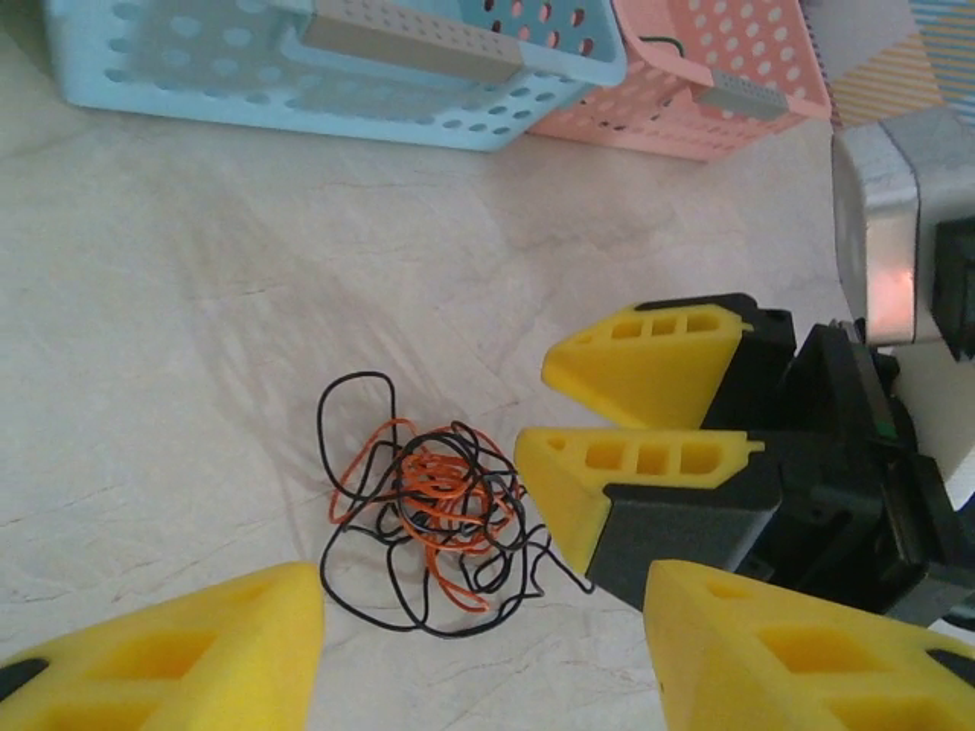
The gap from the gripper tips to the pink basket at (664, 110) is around 0.313 m.
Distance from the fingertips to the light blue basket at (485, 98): 0.216 m.
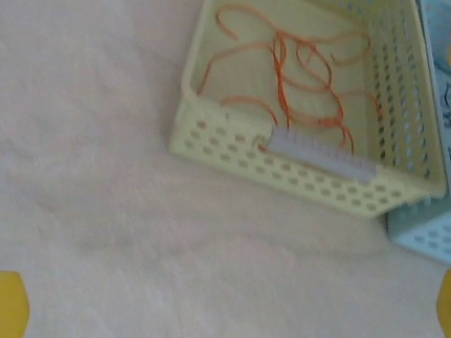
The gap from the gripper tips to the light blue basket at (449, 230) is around 0.282 m.
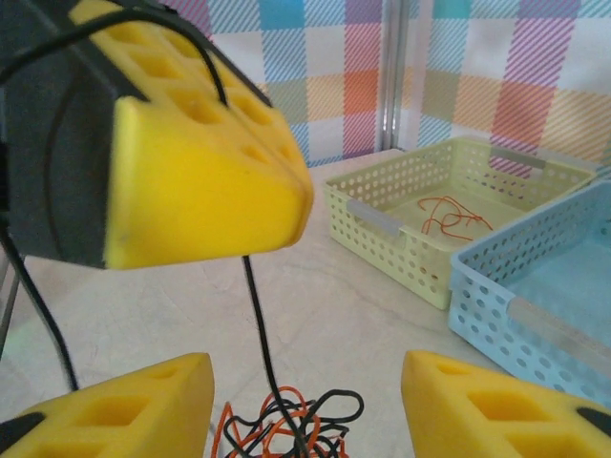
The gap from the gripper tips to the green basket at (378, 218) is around 0.315 m.
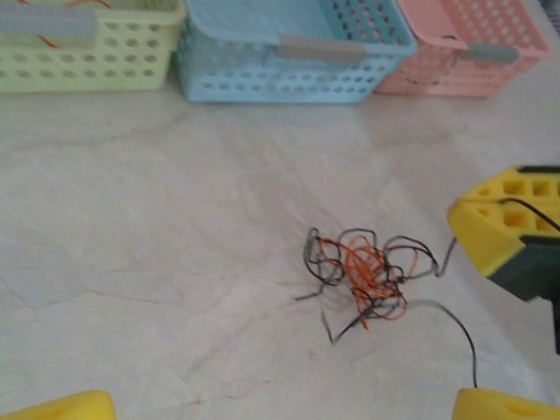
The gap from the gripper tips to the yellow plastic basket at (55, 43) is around 0.296 m.
